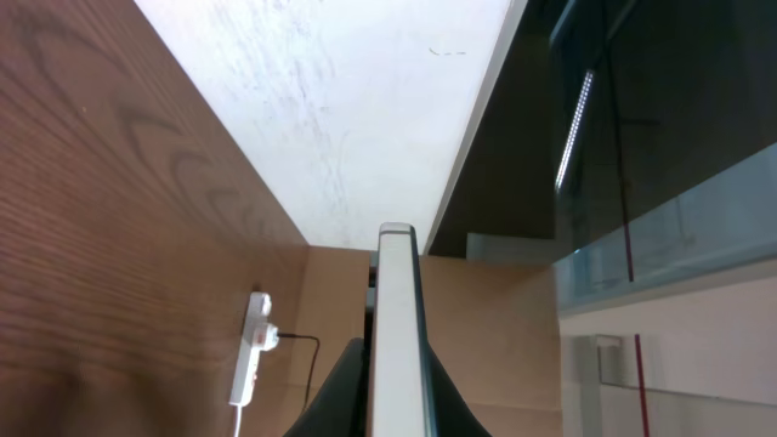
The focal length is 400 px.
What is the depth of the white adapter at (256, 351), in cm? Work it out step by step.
Physical span ≈ 20.2 cm
Edge pixels: (245, 404), (268, 295)
Span in pixels = √((268 − 245)² + (404 − 295)²) = 111 px
Depth = focal length × physical span / span in pixels = 400 × 20.2 / 111 = 72.8 cm
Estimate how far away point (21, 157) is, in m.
0.28
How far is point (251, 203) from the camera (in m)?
0.73
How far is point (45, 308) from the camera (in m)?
0.31
